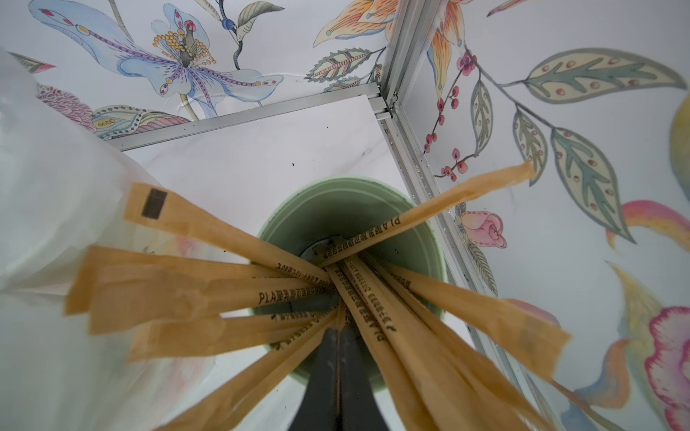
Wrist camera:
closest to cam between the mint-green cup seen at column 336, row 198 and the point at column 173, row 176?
the mint-green cup seen at column 336, row 198
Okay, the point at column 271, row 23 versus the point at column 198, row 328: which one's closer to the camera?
the point at column 198, row 328
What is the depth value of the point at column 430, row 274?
13.9 centimeters
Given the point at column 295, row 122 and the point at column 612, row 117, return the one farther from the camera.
the point at column 295, row 122
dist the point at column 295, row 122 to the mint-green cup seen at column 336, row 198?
21.2 centimeters
